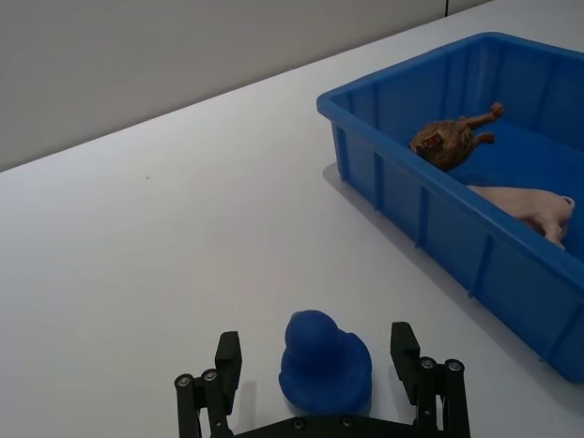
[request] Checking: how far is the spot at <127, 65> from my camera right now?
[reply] About 43.1 cm.
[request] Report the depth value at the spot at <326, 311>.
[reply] The depth is 22.1 cm.
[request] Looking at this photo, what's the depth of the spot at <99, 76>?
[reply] Its depth is about 42.5 cm.
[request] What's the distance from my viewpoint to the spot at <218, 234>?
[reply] It's roughly 28.3 cm from the lens.
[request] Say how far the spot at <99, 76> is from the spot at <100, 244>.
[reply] approx 23.6 cm
